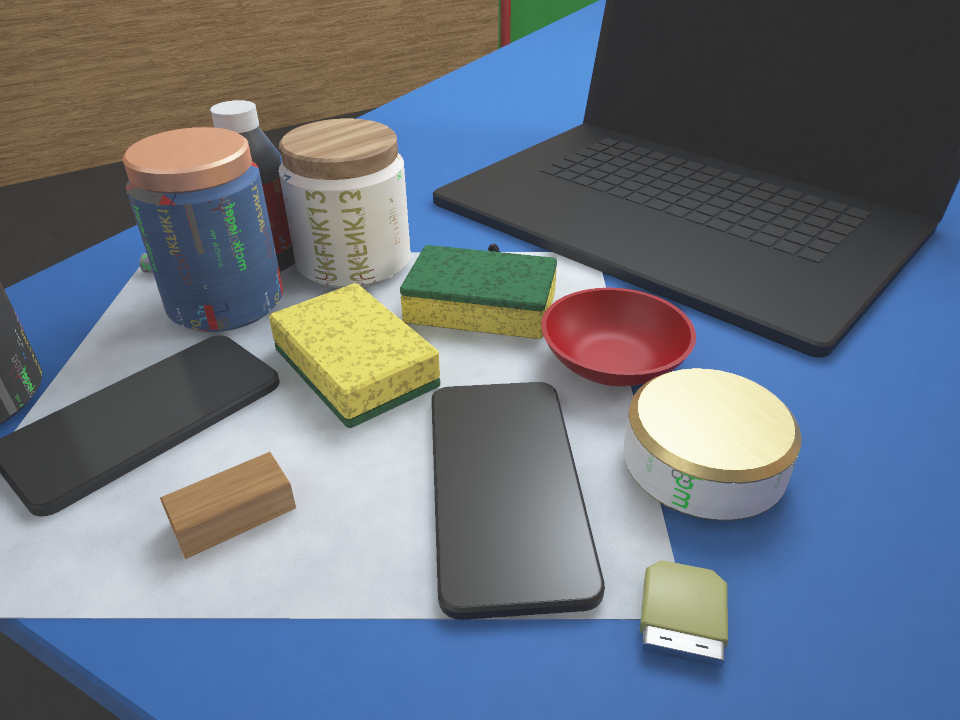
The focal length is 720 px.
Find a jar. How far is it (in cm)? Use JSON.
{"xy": [204, 227], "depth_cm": 44.0}
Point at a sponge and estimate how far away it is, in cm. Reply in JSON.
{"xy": [479, 291], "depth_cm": 47.6}
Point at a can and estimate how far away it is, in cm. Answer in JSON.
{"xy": [711, 444], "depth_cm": 35.1}
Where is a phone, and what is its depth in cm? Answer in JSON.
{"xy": [130, 423], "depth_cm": 40.6}
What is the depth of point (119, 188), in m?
2.79
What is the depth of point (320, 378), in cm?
41.8
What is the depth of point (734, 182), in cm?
65.4
